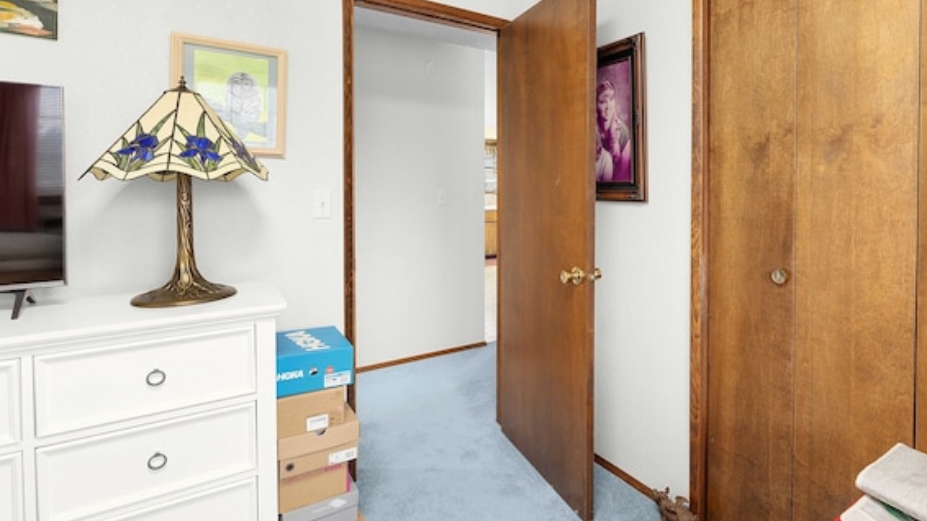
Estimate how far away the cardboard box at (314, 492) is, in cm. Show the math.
Opposite edges: (278, 499), (350, 475)
Real size: about 25.2 cm
Size in pixels = sqrt((350 - 278)^2 + (499 - 475)^2) = 76 px
Focal length: about 500 px
Depth = focal length * real size / size in pixels = 500 * 25.2 / 76 = 165.8 cm
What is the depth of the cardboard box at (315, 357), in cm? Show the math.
Opposite edges: (276, 362), (354, 362)
Real size: about 26.3 cm
Size in pixels = 354 - 276 = 78 px
Depth = focal length * real size / size in pixels = 500 * 26.3 / 78 = 168.6 cm
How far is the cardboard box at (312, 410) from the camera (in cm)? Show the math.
Opposite edges: (276, 420), (349, 406)
Real size: about 24.5 cm
Size in pixels = sqrt((349 - 276)^2 + (420 - 406)^2) = 74 px
Depth = focal length * real size / size in pixels = 500 * 24.5 / 74 = 165.5 cm
